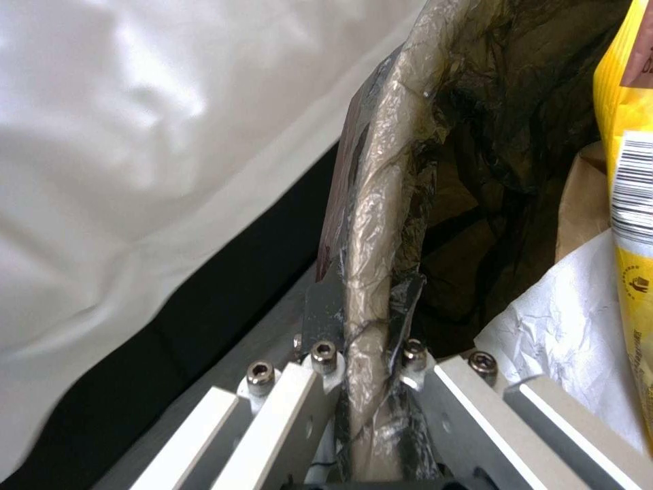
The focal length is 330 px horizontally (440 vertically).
In the real scene, the surface at (479, 365) and the surface at (25, 338) are separated by 13 inches, point to point.
In the real scene, the surface at (19, 116) and the surface at (379, 230) are separated by 11 inches, point to point.
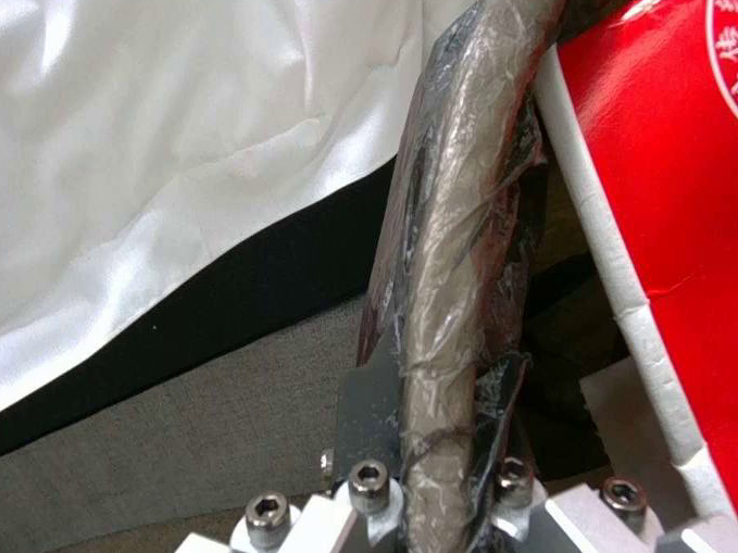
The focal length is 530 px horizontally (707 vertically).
In the real scene, the surface at (37, 117) and the surface at (246, 7) are separated by 4 inches, point to point.
In the real scene, the surface at (262, 191) and the surface at (167, 240) are separated by 2 inches, point to point.
